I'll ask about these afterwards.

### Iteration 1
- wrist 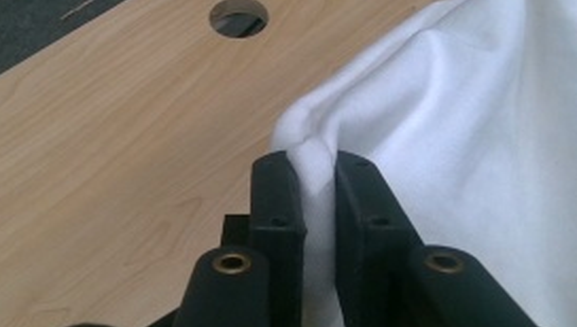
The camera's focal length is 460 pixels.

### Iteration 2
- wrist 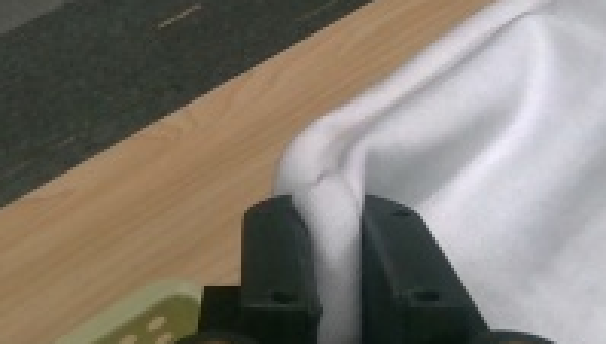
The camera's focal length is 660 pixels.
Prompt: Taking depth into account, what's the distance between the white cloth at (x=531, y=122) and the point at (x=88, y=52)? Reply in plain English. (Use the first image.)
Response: That's roughly 12.2 inches.

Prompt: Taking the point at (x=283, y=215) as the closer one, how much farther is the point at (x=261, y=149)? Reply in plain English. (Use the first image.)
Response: Depth difference is 9.2 inches.

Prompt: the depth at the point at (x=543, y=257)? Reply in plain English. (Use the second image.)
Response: 6.7 inches.

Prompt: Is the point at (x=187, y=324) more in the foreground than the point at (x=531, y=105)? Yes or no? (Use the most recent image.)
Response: no

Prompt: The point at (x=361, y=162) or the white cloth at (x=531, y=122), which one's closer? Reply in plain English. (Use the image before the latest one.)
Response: Closer: the point at (x=361, y=162)

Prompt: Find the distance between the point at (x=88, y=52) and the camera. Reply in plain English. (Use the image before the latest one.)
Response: 13.9 inches.

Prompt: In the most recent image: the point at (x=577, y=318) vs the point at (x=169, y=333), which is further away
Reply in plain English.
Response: My answer is the point at (x=169, y=333).

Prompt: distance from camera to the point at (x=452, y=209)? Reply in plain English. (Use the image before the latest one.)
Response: It's 6.7 inches away.

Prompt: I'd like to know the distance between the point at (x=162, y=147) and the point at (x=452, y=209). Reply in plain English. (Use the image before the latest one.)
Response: It comes to 8.1 inches.

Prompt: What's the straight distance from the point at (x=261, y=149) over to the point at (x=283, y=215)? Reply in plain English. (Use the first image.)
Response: Somewhere around 9.3 inches.

